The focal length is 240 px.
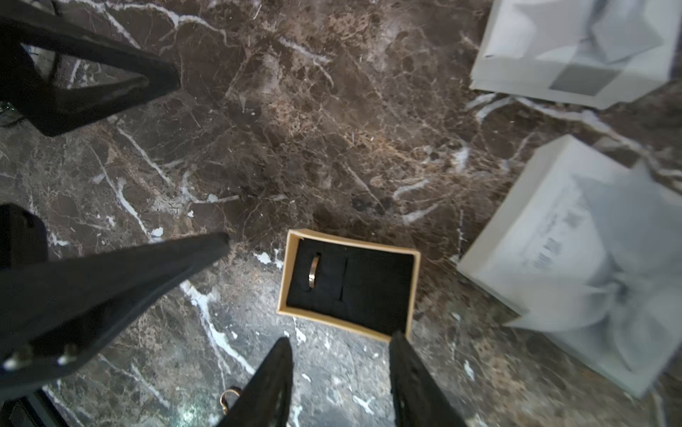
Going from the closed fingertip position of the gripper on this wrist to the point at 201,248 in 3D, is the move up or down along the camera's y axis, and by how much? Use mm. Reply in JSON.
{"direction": "up", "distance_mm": 37}

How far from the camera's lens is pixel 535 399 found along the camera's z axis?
0.132m

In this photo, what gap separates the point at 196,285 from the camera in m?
0.188

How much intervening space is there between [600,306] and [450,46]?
0.502 feet

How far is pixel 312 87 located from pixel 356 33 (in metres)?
0.047

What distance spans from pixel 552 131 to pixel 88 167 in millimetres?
373

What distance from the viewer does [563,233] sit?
0.101 metres

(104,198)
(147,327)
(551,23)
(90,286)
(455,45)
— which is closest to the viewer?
(90,286)

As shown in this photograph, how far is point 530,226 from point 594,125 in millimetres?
85

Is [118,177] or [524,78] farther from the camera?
[118,177]

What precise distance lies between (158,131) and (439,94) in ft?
0.753

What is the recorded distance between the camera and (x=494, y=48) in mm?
117

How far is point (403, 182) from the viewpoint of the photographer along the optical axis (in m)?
0.157

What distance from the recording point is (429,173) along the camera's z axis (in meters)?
0.154

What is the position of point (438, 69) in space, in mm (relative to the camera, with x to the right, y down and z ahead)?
(65, -88, 157)

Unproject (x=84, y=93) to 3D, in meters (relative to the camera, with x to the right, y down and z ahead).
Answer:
(-0.139, -0.060, 0.130)

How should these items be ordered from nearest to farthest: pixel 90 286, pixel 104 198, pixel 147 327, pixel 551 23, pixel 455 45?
1. pixel 90 286
2. pixel 551 23
3. pixel 455 45
4. pixel 147 327
5. pixel 104 198

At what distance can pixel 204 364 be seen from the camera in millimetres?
181

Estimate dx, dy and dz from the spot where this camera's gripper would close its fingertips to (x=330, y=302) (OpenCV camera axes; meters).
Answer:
(-0.006, 0.000, 0.048)

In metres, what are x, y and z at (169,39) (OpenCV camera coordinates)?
(-0.152, -0.144, 0.213)

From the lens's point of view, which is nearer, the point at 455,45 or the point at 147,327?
the point at 455,45

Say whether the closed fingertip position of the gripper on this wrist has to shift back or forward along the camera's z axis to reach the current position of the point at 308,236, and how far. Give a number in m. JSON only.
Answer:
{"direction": "forward", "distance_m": 0.047}

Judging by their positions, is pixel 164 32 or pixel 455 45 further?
pixel 164 32

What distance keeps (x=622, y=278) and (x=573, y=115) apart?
9.1cm

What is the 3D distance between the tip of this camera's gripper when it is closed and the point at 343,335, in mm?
69

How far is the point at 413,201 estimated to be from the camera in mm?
155

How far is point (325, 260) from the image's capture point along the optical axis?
0.149 meters
